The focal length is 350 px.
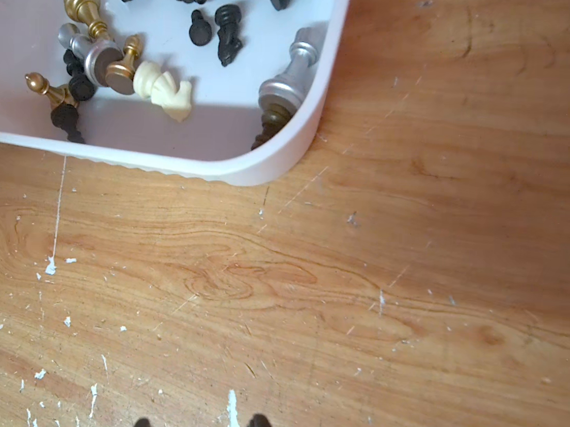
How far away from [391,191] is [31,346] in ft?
0.90

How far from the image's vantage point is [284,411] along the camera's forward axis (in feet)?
0.64

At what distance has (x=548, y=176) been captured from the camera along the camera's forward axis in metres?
0.20

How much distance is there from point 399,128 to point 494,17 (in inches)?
2.66

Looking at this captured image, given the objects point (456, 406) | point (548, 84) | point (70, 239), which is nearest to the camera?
point (456, 406)

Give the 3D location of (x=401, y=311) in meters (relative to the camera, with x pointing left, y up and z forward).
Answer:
(-0.057, -0.048, 0.196)

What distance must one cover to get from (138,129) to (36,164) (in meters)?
0.11

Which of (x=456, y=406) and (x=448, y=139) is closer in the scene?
(x=456, y=406)

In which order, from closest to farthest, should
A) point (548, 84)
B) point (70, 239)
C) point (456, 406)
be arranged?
point (456, 406) < point (548, 84) < point (70, 239)

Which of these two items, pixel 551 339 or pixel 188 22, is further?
pixel 188 22

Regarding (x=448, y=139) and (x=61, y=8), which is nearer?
(x=448, y=139)

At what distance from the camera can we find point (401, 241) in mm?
203

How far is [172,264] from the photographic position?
8.77 inches

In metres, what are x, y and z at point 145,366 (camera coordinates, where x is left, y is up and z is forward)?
(0.092, -0.095, 0.211)

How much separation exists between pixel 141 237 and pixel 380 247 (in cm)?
15.3

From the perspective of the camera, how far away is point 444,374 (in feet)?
0.62

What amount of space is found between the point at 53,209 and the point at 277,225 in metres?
0.18

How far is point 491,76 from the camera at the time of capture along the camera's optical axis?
0.21m

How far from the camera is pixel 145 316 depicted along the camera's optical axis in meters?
0.22

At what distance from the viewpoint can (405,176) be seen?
0.689 feet

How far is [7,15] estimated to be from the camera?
0.22 meters

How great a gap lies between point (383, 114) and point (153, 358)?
7.78 inches

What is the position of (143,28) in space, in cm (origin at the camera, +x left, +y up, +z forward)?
(11.0, 13.4, 26.0)
